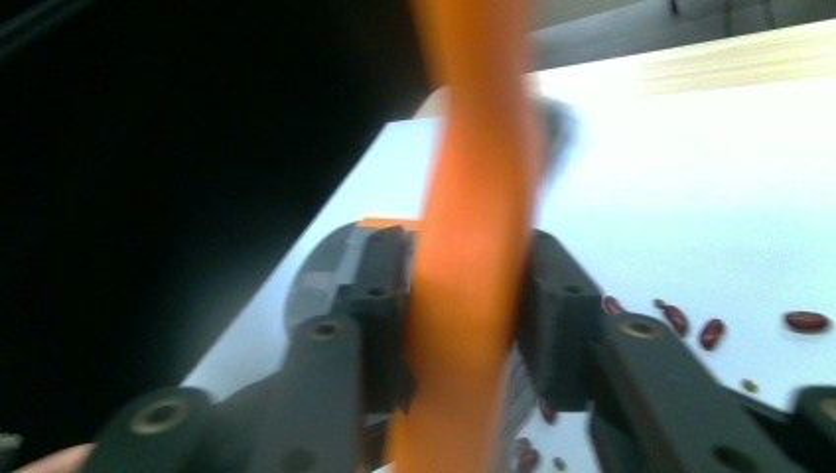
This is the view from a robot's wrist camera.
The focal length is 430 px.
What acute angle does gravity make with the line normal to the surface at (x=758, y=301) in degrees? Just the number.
0
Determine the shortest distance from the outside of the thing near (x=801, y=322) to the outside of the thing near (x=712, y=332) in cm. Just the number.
2.4
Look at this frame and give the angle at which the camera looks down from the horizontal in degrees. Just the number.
37
